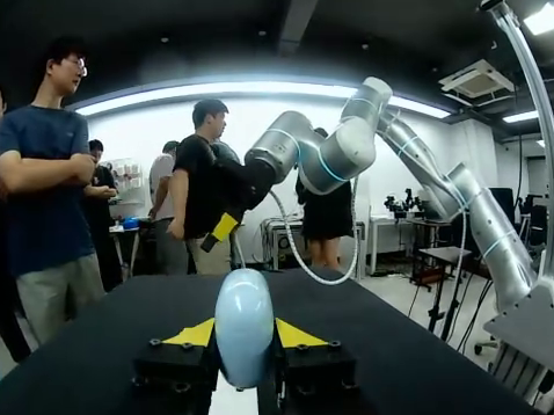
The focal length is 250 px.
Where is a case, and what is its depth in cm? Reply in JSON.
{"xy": [243, 332], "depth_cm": 9.1}
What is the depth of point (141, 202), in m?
3.072
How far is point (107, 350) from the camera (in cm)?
32.5
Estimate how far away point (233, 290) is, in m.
0.102
